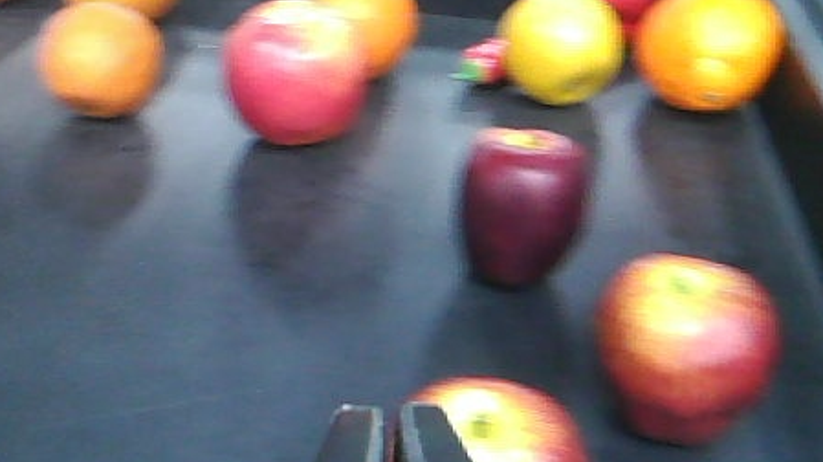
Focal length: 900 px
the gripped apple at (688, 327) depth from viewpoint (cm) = 38
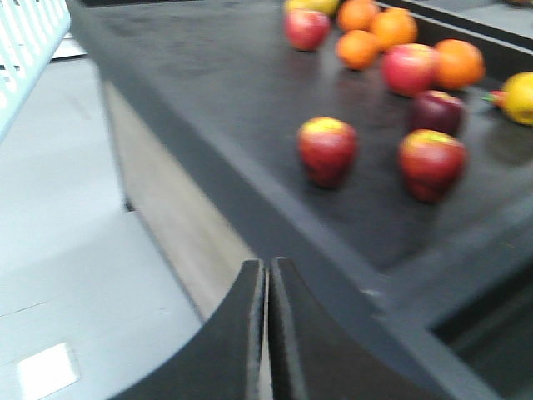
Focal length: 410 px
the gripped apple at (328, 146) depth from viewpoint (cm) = 50
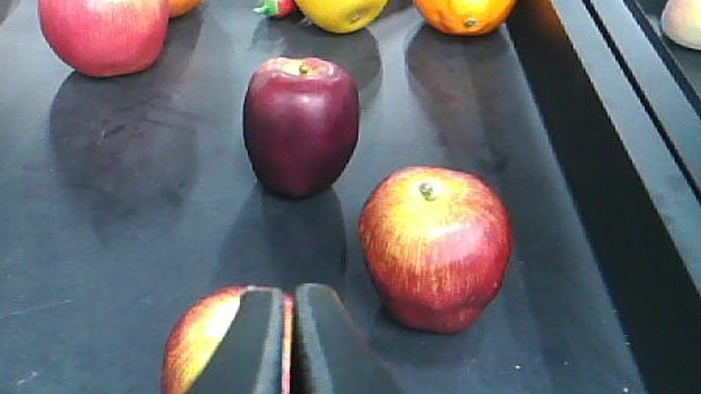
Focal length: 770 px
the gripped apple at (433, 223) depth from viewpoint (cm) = 37
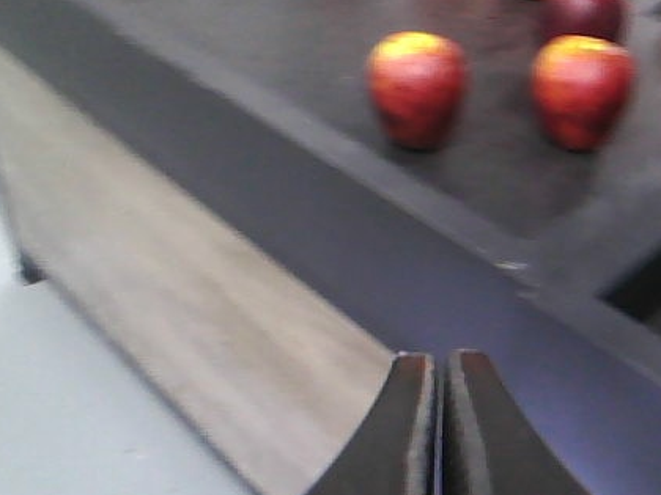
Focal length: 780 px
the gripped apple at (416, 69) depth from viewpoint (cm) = 56
